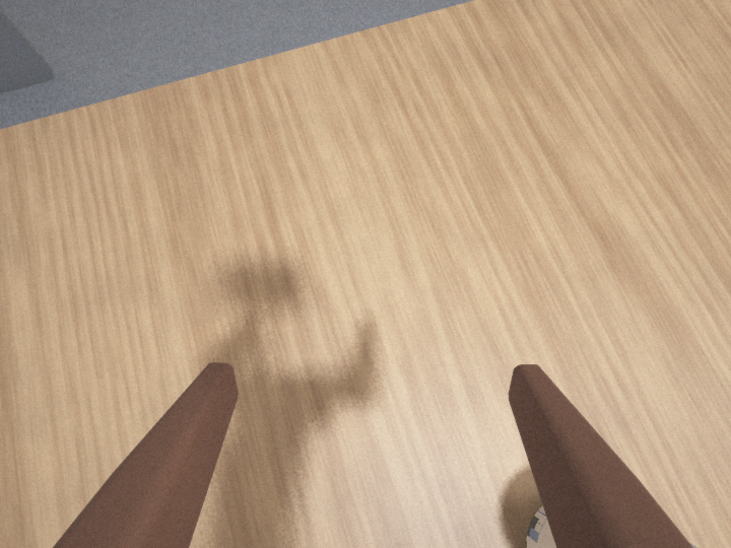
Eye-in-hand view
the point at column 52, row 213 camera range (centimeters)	39.7
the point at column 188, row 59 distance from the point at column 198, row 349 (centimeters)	118.6
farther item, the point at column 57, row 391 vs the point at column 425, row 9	point at column 425, row 9
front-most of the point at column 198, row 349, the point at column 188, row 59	point at column 198, row 349
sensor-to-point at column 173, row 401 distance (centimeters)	34.9
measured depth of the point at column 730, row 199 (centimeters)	40.3
